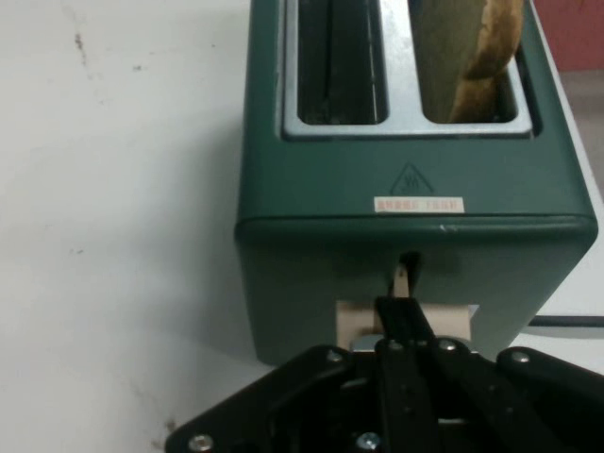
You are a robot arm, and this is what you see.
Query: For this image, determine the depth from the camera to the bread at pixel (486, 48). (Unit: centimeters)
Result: 21.4 centimeters
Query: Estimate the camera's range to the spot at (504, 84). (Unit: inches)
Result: 8.8 inches
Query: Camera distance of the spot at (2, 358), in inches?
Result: 13.1 inches
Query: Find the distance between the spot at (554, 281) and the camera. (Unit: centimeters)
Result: 22.0 centimeters
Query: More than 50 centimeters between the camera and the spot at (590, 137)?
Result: yes
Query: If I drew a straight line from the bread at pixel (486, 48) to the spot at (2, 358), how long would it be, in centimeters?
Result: 30.4 centimeters
